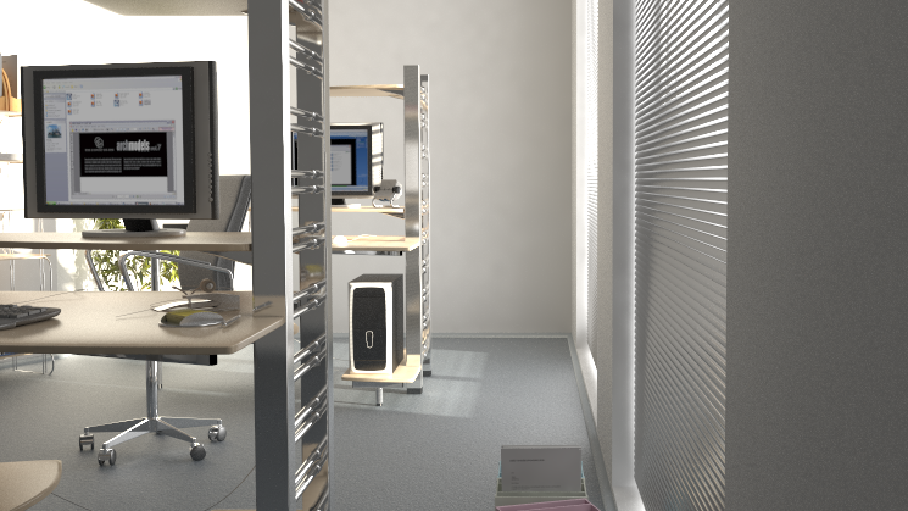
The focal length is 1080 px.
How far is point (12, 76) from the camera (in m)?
5.62
